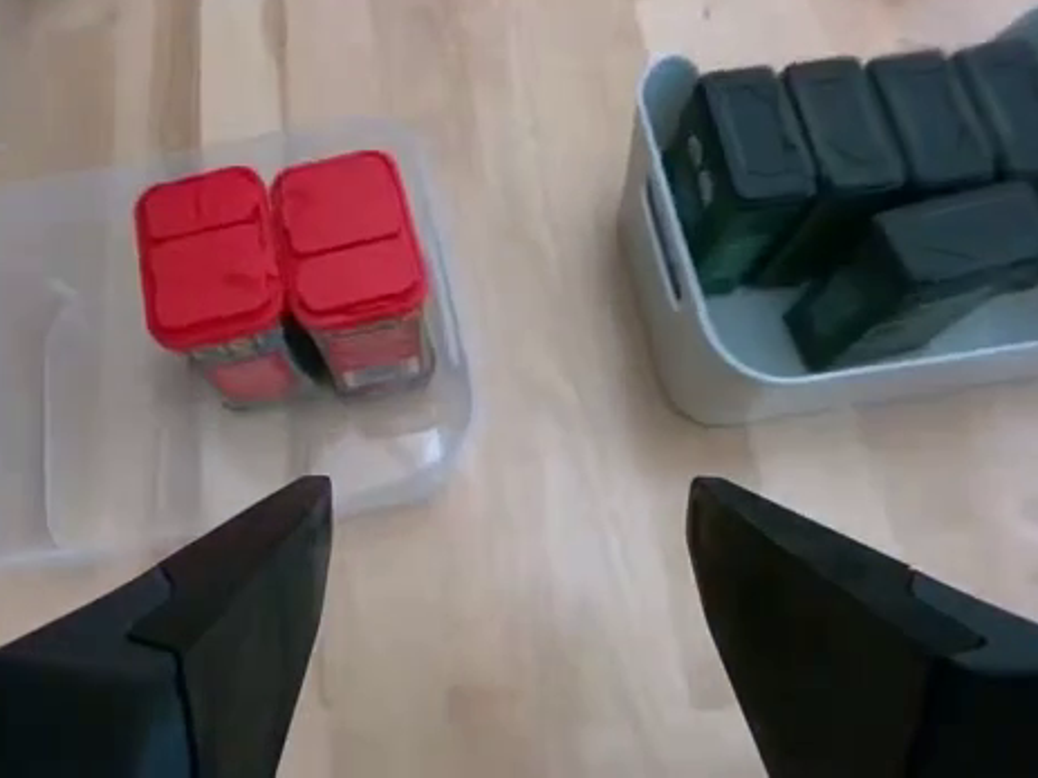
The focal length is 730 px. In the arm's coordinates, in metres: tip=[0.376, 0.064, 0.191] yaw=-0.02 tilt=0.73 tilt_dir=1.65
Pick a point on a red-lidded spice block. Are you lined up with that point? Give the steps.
Red-lidded spice block: at (350, 249)
Spot straight below the gripper: (513, 600)
Gap right in the picture ≈ -0.051 m
Gap up in the picture ≈ 0.108 m
Picture right, in the arm's axes = (cos(yaw), sin(yaw)) = (cos(-0.02), sin(-0.02)) = (1.000, -0.020)
Picture up, in the arm's axes = (-sin(yaw), cos(yaw)) = (0.020, 1.000)
Move = gap right × picture right + gap up × picture up = -0.051 × (1.000, -0.020) + 0.108 × (0.020, 1.000) = (-0.049, 0.109) m
New position = tip + move = (0.376, 0.064) + (-0.049, 0.109) = (0.327, 0.173) m
Length of the move = √((-0.049)² + 0.109²) = 0.120 m
Lined up (within 0.02 m)? 0.120 ≥ 0.02, so no
